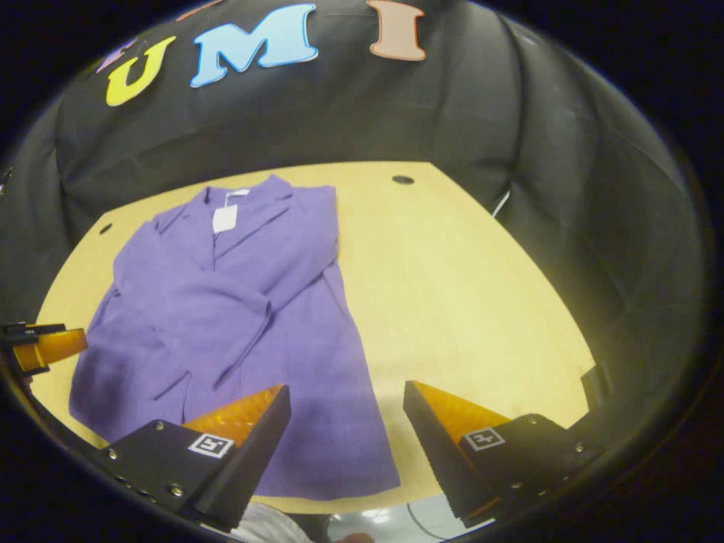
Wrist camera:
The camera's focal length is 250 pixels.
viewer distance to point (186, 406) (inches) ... 6
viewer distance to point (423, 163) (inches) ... 26
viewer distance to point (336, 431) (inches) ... 6
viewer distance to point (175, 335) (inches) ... 7
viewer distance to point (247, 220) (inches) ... 15
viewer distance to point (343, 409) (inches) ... 7
